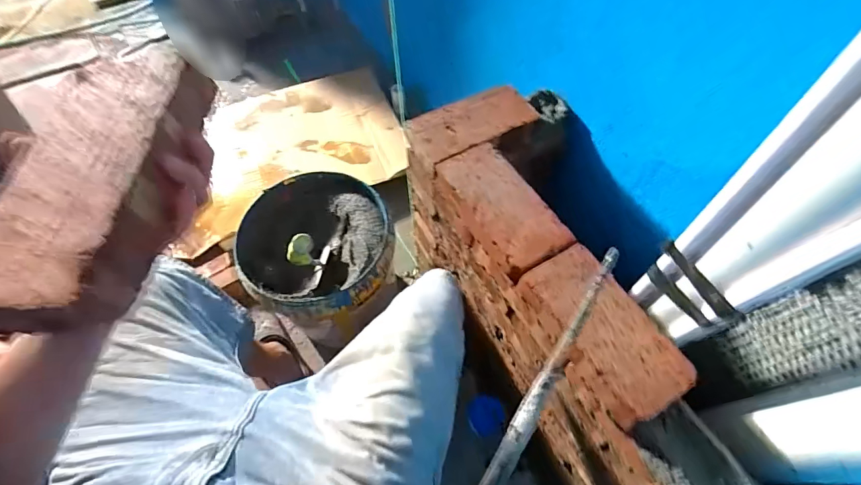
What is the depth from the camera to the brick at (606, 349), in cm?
55.5
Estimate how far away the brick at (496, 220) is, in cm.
65.2
